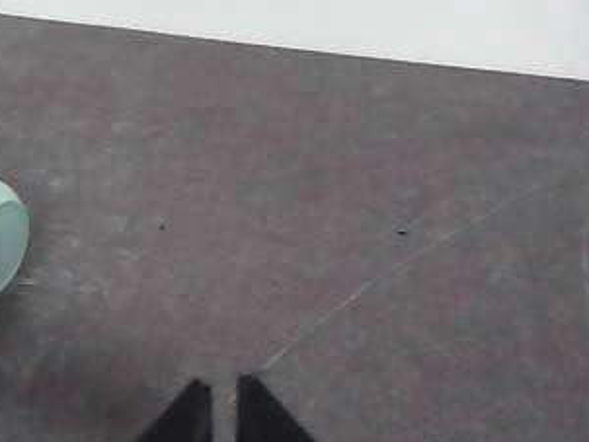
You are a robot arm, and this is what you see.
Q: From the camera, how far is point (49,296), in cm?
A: 38.0 centimeters
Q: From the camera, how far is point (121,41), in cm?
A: 69.1 centimeters
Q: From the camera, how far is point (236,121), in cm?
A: 57.9 centimeters
